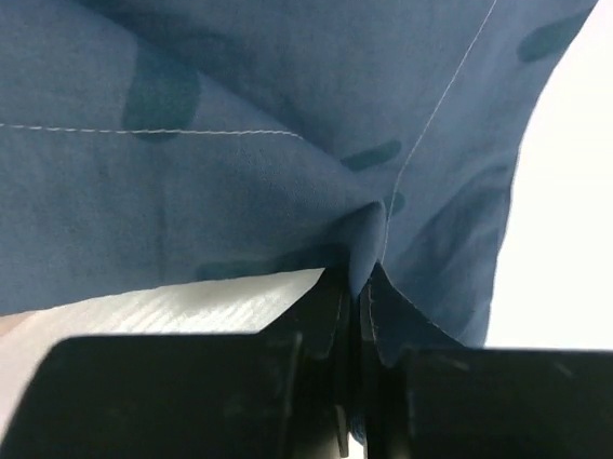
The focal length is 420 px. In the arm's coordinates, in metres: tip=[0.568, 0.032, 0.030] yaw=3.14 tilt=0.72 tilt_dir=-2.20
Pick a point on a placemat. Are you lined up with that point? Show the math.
Placemat: at (270, 70)
Spot straight below the gripper: (350, 251)
Error right in the image ≈ -0.025 m
Error up in the image ≈ 0.062 m
Image right, in the arm's axes = (cos(yaw), sin(yaw)) = (cos(3.14), sin(3.14)) = (-1.000, 0.002)
Image up, in the arm's axes = (-sin(yaw), cos(yaw)) = (-0.002, -1.000)
Move = error right · image right + error up · image up = -0.025 · (-1.000, 0.002) + 0.062 · (-0.002, -1.000) = (0.025, -0.062) m
Goal = tip + move = (0.568, 0.032) + (0.025, -0.062) = (0.593, -0.030) m
Length of the move = √(0.025² + (-0.062)²) = 0.067 m
Lined up (within 0.02 m)? 0.067 ≥ 0.02, so no
